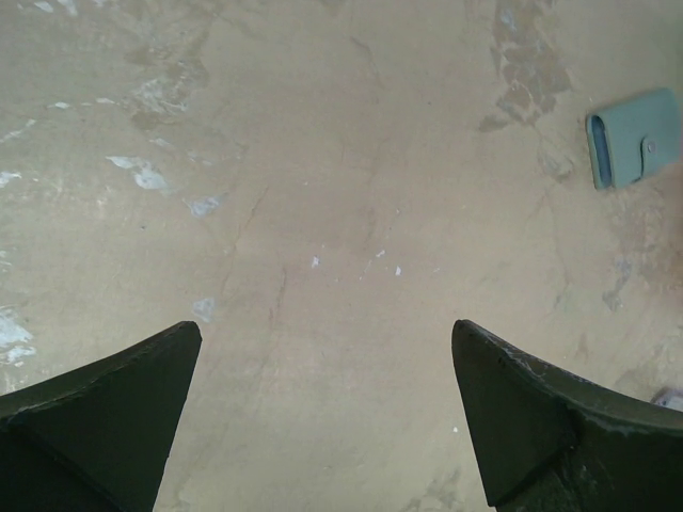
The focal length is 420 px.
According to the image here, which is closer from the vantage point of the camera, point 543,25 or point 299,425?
point 299,425

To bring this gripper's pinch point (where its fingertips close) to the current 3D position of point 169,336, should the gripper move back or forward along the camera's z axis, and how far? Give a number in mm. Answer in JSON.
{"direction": "back", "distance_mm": 26}

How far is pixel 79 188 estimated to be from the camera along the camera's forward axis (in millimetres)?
246

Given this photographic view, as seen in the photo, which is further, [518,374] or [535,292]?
[535,292]

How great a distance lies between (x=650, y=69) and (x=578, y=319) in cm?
27.0

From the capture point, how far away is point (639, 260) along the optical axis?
1.495ft

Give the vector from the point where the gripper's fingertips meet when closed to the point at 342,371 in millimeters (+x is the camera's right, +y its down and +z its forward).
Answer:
(4, 64, 181)

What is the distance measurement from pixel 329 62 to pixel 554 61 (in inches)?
8.72

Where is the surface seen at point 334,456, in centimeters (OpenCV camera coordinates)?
(-1.0, 16.0, 33.6)

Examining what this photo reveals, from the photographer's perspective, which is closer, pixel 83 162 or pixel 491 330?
pixel 83 162

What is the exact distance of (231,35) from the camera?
0.882ft

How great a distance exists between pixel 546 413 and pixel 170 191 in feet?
0.825

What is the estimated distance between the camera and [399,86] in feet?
1.048

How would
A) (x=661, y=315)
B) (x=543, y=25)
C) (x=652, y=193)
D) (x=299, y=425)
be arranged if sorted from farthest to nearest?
(x=661, y=315), (x=652, y=193), (x=543, y=25), (x=299, y=425)

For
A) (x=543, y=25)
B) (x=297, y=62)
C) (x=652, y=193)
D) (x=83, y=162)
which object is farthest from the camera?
(x=652, y=193)

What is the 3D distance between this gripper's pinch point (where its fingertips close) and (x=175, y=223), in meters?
0.166

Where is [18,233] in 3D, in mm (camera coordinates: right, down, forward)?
(-190, -15, 237)

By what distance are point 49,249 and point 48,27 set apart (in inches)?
4.95

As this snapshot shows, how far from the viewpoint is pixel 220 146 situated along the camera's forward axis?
27.4 cm

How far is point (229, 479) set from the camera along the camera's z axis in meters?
0.305

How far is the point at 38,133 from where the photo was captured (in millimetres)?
236

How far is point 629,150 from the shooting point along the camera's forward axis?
0.397m

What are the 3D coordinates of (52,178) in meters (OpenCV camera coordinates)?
(-0.172, -0.048, 0.241)

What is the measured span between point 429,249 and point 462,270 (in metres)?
0.040

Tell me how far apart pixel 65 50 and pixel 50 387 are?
234 millimetres

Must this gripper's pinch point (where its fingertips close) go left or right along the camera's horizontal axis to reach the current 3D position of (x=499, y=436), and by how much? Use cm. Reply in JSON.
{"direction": "right", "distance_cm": 4.6}

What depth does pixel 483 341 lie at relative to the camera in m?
0.118
